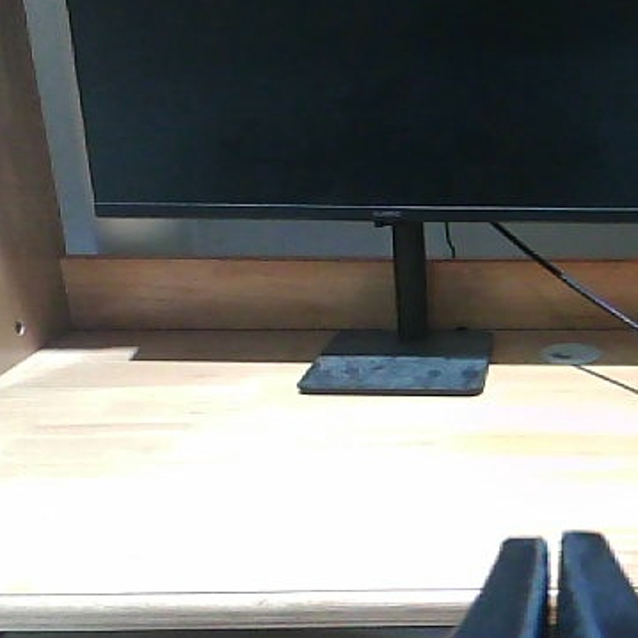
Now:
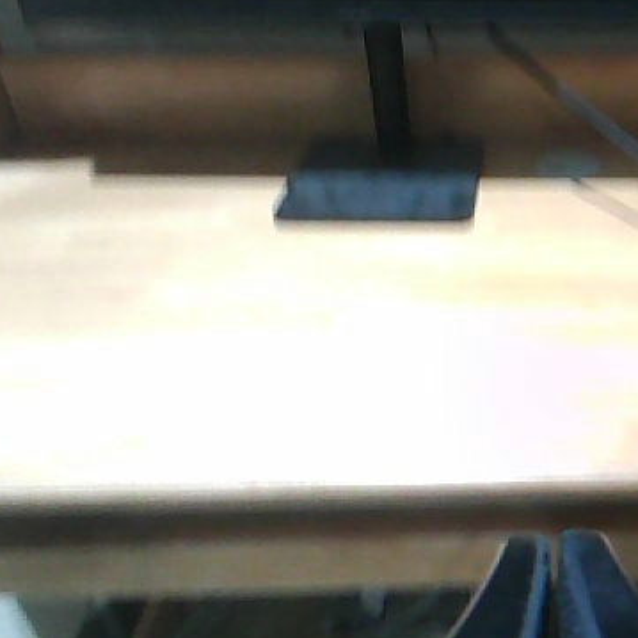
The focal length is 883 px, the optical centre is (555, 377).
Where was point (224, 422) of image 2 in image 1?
[240, 550]
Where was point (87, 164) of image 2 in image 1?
[129, 350]
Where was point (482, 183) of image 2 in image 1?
[492, 367]
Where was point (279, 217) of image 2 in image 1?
[305, 390]
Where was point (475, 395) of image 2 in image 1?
[482, 529]
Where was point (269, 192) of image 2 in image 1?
[295, 369]
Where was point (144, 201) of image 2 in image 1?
[179, 378]
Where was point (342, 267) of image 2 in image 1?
[359, 427]
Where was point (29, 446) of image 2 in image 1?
[49, 569]
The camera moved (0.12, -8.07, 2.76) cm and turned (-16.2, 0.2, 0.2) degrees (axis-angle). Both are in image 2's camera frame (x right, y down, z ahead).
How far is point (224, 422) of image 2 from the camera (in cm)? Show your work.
Match in image 1: (240, 550)
Lens distortion: small
Corrected for the turn = (240, 550) rotated by (16.2, -0.2, -0.2) degrees = (241, 299)
Disparity in y = 299 - 422 = -123 px
Pixels from centre = 299 - 377 = -78 px
Depth = (focal length * move down - pixels from centre * move ahead) / disparity = (883 * (-8.07) - (-78) * 2.76) / (-123) = (-7125.81 - (-215.28)) / (-123) = -6910.53 / (-123) = 56.2 cm
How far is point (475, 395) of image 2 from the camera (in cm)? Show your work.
Match in image 1: (482, 529)
Lens distortion: small
Corrected for the turn = (482, 529) rotated by (16.2, -0.2, -0.2) degrees = (480, 278)
Disparity in y = 278 - 395 = -117 px
Pixels from centre = 278 - 377 = -99 px
Depth = (focal length * move down - pixels from centre * move ahead) / disparity = (883 * (-8.07) - (-99) * 2.76) / (-117) = (-7125.81 - (-273.24)) / (-117) = -6852.57 / (-117) = 58.6 cm
